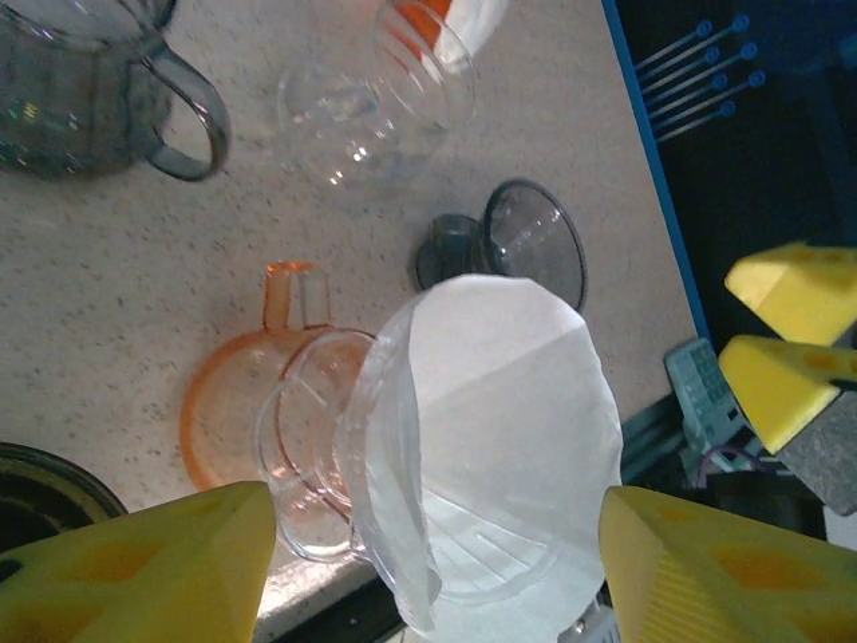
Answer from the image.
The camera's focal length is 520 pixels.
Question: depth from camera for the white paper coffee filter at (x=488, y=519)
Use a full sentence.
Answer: Measured from the camera, the white paper coffee filter at (x=488, y=519) is 17.8 cm away.

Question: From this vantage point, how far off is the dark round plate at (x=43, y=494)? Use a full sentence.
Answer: The picture puts the dark round plate at (x=43, y=494) at a depth of 16.5 cm.

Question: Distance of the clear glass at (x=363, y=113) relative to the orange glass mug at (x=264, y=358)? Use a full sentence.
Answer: Taking depth into account, the orange glass mug at (x=264, y=358) and the clear glass at (x=363, y=113) are 14.5 cm apart.

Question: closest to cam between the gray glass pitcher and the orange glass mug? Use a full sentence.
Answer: Checking the gray glass pitcher against the orange glass mug, the one with less depth is the gray glass pitcher.

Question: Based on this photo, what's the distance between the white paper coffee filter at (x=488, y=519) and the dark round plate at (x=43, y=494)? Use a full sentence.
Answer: The white paper coffee filter at (x=488, y=519) and the dark round plate at (x=43, y=494) sit about 14.5 cm from each other.

